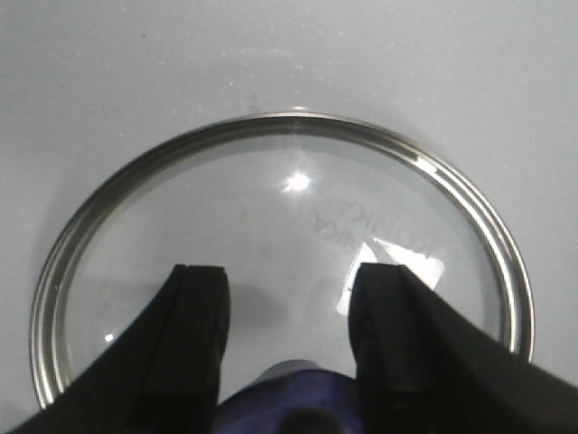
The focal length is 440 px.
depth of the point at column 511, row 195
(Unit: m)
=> 0.156 meters.
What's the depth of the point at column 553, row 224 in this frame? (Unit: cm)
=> 16.0 centimeters.
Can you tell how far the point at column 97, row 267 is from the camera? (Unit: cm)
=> 15.2 centimeters.
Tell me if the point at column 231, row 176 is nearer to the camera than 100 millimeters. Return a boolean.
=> False
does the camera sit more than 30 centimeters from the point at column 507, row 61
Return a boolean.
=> False
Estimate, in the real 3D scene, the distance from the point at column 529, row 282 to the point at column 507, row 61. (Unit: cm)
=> 7.7 centimeters.
